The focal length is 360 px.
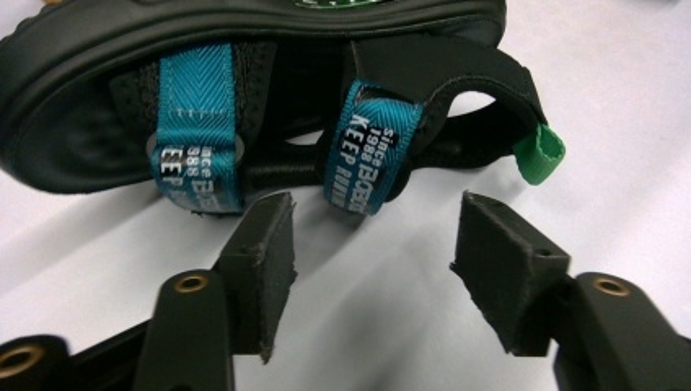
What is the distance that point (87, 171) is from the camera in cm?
11.9

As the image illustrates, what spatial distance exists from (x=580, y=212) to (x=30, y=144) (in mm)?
201

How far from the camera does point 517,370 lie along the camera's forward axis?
122 mm

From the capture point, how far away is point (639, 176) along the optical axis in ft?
0.534

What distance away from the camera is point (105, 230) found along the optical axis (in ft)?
0.501

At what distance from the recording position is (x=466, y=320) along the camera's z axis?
0.431 ft

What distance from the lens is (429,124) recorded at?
0.114 meters

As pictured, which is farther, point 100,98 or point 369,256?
point 369,256

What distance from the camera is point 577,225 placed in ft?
0.494

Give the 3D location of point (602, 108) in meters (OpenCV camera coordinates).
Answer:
(0.136, -0.047, 0.186)

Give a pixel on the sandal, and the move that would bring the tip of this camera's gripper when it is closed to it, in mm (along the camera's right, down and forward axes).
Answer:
(246,49), offset (-40, -52, -6)

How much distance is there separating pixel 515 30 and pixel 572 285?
21.3 centimetres

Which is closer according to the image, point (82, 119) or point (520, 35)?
point (82, 119)

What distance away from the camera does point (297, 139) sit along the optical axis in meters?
0.175

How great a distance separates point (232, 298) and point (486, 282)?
0.190ft

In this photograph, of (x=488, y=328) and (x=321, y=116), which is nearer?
(x=488, y=328)

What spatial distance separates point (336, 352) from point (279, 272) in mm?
60

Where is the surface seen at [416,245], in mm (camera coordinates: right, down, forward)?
(29, 21, 148)
